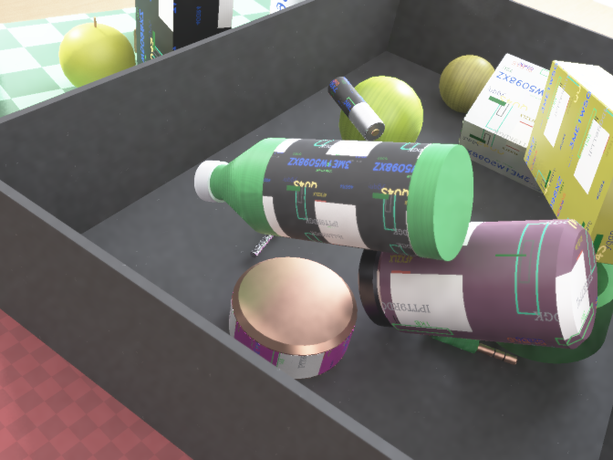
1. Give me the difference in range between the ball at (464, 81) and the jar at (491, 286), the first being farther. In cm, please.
Around 32.3 cm
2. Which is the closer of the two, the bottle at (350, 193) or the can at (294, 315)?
The bottle
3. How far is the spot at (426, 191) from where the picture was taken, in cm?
Around 29.8 cm
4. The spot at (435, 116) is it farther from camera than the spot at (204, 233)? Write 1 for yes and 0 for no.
1
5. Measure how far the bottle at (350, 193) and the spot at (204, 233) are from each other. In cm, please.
Around 18.0 cm
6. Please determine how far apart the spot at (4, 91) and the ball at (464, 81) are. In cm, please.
Around 48.4 cm
